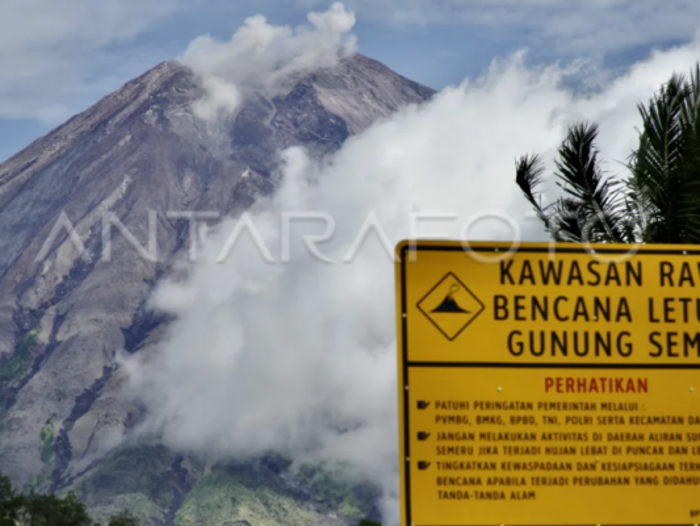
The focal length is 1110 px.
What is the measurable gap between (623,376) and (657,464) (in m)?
0.51

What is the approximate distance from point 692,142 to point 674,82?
1.26 m

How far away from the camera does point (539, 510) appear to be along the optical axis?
19.9ft

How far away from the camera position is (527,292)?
6.19 metres

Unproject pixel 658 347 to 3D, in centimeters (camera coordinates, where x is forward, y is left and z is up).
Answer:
(627, -173, -47)

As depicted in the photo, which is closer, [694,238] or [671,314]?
[671,314]

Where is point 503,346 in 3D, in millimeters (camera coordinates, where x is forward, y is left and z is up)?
(6118, -842, -457)

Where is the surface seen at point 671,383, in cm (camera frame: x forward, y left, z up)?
(625, -179, -67)

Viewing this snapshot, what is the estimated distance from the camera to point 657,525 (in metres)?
6.21

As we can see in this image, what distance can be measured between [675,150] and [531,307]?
1109cm

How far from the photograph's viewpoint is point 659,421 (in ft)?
20.3

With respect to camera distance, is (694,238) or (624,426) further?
(694,238)

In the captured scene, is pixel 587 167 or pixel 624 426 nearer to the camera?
pixel 624 426

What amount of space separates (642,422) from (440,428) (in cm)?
114

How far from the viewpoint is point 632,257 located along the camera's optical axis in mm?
6344

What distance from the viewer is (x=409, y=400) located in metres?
6.00

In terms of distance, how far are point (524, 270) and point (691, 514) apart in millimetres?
1639

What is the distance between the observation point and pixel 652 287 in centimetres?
631

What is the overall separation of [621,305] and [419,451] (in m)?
1.41

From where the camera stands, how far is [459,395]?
6.04 meters

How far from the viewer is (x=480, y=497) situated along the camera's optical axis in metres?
6.01
